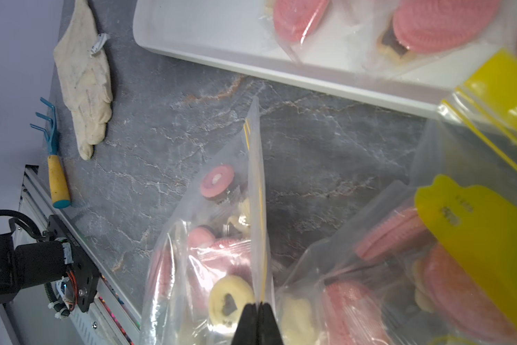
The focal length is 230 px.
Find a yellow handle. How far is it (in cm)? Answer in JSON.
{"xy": [57, 178], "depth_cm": 41.4}
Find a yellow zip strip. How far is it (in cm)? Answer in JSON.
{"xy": [463, 118], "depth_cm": 10.8}
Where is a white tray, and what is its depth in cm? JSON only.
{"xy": [200, 24], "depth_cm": 24.1}
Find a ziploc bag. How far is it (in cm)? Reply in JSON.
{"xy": [209, 259], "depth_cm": 18.2}
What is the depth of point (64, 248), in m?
0.387
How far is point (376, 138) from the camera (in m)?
0.154
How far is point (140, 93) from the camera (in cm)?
30.5
